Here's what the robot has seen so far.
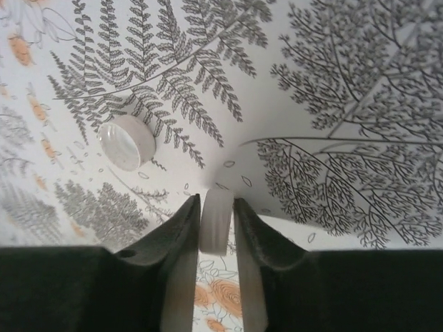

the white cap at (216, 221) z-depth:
5.4 in
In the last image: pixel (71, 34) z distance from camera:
5.9 in
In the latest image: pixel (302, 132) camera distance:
4.4 in
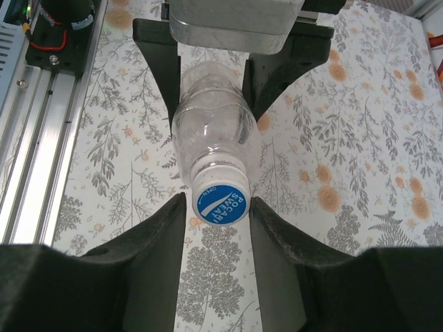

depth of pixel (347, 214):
17.7 in
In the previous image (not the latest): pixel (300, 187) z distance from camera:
5.0 in
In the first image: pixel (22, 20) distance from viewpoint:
6.4 in
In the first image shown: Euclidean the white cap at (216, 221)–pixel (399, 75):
3.7 in
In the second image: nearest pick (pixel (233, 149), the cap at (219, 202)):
The cap at (219, 202)
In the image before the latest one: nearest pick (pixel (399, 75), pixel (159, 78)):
Pixel (399, 75)
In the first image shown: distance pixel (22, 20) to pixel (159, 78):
4.0 in
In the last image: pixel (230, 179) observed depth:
5.3 in
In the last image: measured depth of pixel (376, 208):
18.6 in
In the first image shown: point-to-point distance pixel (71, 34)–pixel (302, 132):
5.2 in
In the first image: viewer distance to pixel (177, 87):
5.2 in
